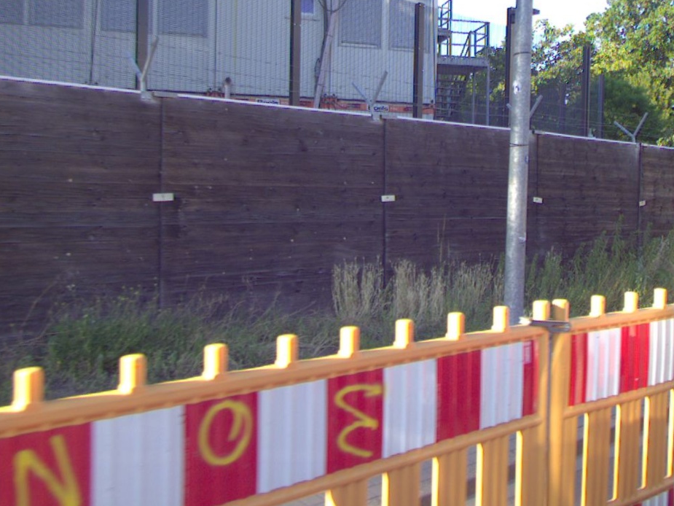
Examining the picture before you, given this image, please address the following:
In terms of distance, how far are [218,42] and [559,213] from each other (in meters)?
8.74

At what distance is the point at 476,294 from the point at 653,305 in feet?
6.83

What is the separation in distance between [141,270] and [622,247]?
6634 millimetres

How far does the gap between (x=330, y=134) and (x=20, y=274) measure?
3.07 m

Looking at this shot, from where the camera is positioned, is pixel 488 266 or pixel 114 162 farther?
pixel 488 266

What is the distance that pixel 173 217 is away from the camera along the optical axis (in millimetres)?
6221

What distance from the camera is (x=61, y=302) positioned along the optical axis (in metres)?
5.74

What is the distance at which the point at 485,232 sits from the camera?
8.54 meters

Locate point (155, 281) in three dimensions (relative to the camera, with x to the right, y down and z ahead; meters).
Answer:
(-1.51, 0.22, 6.19)

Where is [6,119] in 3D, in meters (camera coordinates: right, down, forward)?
(-2.42, -0.95, 5.42)

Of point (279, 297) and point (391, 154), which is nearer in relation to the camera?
point (279, 297)

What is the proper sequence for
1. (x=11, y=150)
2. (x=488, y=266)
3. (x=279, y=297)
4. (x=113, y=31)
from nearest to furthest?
(x=11, y=150) < (x=279, y=297) < (x=488, y=266) < (x=113, y=31)

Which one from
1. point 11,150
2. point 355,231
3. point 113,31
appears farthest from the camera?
point 113,31

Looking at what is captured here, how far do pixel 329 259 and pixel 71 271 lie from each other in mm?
2478

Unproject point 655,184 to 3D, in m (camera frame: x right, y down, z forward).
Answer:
(4.82, -0.99, 10.62)

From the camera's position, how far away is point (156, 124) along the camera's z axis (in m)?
6.10

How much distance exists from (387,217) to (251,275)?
169 centimetres

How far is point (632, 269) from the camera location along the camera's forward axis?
8.66 metres

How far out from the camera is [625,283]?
851 centimetres

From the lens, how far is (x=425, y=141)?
7.91 meters

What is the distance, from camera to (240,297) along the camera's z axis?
663 cm

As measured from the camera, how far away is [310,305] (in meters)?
7.13
